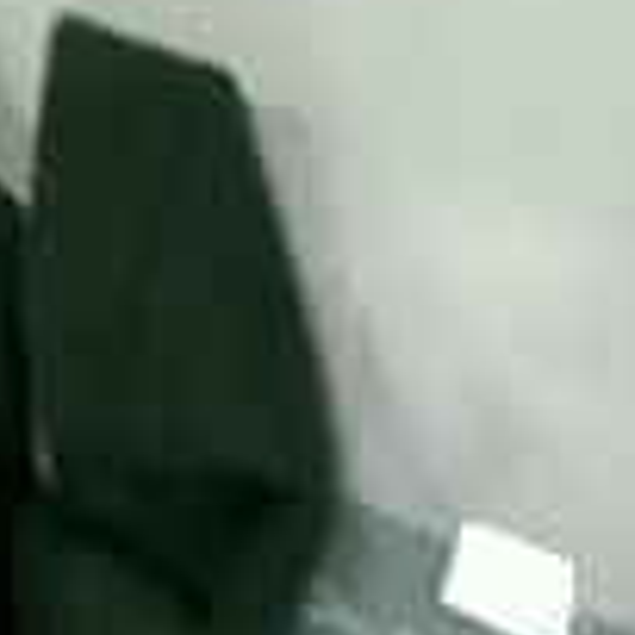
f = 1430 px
**Question:** So how far away from us is pixel [158, 289] in this picture?
(a) 345 millimetres (b) 183 millimetres (c) 652 millimetres
**Answer:** (b) 183 millimetres

**Question:** What's the straight distance from pixel [183, 301] over to pixel [158, 289] (mm)?
**Answer:** 4 millimetres

**Question:** What depth does the camera see pixel [21, 146] at?
(a) 212 millimetres (b) 366 millimetres
**Answer:** (a) 212 millimetres

**Question:** If I'm looking through this camera, how far away is pixel [121, 470]?
(a) 62 millimetres (b) 108 millimetres (c) 187 millimetres (d) 36 millimetres
**Answer:** (c) 187 millimetres

**Question:** Can you tell how far pixel [40, 289] is from the camera?
(a) 190 millimetres (b) 401 millimetres
**Answer:** (a) 190 millimetres

**Question:** Please give distance of pixel [40, 289] from pixel [121, 470].
(a) 27 millimetres (b) 43 millimetres (c) 16 millimetres (d) 71 millimetres
**Answer:** (a) 27 millimetres

